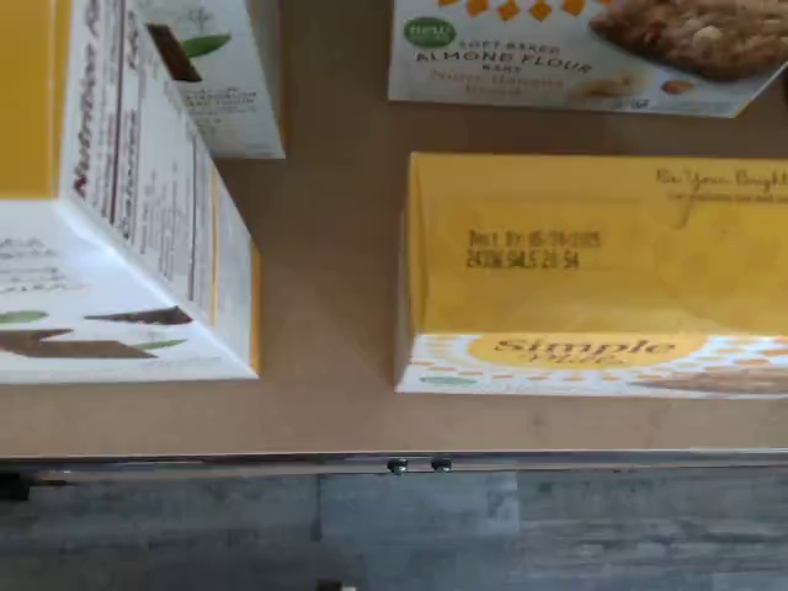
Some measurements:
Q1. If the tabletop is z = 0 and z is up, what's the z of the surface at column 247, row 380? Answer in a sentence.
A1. It's 0.0 centimeters up.

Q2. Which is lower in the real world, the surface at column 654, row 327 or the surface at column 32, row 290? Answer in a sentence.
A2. The surface at column 654, row 327 is lower.

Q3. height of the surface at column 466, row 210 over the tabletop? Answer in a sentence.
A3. Its height is 13.1 centimeters.

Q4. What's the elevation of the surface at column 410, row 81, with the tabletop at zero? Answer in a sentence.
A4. It's 1.7 centimeters up.

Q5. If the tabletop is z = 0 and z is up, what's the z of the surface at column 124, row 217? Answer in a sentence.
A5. Its height is 16.9 centimeters.

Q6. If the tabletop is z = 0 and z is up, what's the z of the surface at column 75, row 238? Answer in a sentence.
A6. Its height is 17.9 centimeters.

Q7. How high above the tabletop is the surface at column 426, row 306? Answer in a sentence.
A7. Its height is 13.1 centimeters.

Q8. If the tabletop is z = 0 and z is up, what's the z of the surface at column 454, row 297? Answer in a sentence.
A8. Its height is 13.1 centimeters.

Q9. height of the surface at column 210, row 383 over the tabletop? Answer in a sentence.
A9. Its height is 0.0 centimeters.

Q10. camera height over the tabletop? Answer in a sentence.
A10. It's 29.8 centimeters up.

